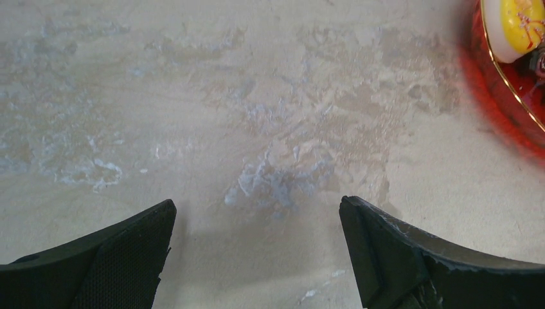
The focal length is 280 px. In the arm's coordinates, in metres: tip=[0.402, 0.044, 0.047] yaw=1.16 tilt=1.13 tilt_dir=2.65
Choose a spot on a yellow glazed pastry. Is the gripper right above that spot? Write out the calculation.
Yellow glazed pastry: at (513, 16)
Where the gripper would land: (255, 210)
Gap right in the image: about 0.190 m
Gap up in the image: about 0.145 m
Image right, in the arm's axes = (cos(yaw), sin(yaw)) = (cos(1.16), sin(1.16)) = (0.399, 0.917)
Image up, in the arm's axes = (-sin(yaw), cos(yaw)) = (-0.917, 0.399)
Move = gap right * image right + gap up * image up = 0.190 * (0.399, 0.917) + 0.145 * (-0.917, 0.399) = (-0.057, 0.232) m
Goal = tip + move = (0.402, 0.044) + (-0.057, 0.232) = (0.345, 0.276) m
Length of the move = sqrt((-0.057)^2 + 0.232^2) = 0.239 m
Lined up (within 0.02 m)? 0.239 >= 0.02, so no
